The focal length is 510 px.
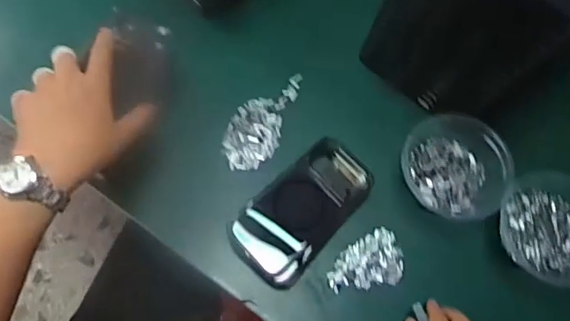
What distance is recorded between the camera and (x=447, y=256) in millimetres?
540

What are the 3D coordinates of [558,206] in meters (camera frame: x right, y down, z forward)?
(0.290, 0.049, 0.542)

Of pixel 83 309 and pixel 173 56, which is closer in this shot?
pixel 173 56

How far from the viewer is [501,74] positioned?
1.662 feet

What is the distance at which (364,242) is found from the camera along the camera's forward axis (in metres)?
0.538

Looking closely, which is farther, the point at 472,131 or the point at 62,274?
the point at 62,274

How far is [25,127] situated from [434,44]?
390 mm

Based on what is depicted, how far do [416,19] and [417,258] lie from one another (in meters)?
0.250

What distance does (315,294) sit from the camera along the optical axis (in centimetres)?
52.0

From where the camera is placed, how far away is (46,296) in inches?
48.69

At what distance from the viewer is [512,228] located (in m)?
0.530

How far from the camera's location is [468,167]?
1.824 ft

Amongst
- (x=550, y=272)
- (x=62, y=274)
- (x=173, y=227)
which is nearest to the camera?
(x=550, y=272)

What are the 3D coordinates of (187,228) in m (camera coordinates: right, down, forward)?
(-0.117, 0.082, 0.615)

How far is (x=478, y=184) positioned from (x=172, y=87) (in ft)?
1.213

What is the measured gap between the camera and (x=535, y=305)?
1.696 feet

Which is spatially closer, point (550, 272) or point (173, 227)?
point (550, 272)

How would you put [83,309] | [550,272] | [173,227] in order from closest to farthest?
[550,272] < [173,227] < [83,309]

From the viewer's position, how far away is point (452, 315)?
1.641 ft

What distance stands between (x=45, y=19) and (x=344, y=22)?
157.0 cm

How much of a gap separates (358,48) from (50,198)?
1.269ft

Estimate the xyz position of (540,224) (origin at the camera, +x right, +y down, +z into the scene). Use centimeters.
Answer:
(27.0, 6.8, 53.8)

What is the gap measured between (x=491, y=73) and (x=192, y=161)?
35.1 cm
